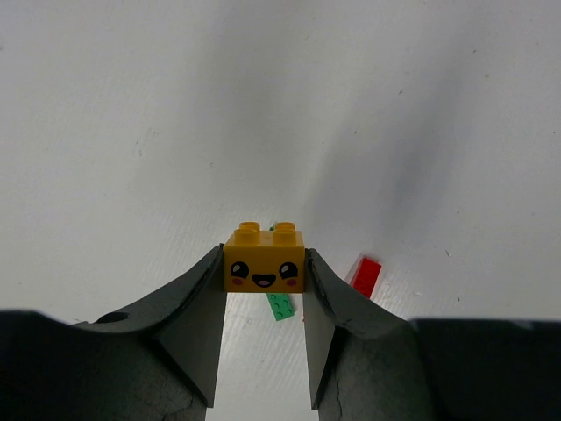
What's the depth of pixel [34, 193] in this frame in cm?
31.3 cm

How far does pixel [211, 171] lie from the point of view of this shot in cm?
29.5 cm

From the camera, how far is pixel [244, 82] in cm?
29.1 cm

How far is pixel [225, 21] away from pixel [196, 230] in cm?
18.1 cm

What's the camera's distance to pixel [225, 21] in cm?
29.2 cm

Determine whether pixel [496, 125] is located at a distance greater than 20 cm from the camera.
Yes

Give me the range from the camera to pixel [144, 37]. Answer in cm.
30.0 cm

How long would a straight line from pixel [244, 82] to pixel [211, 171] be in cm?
8.1 cm

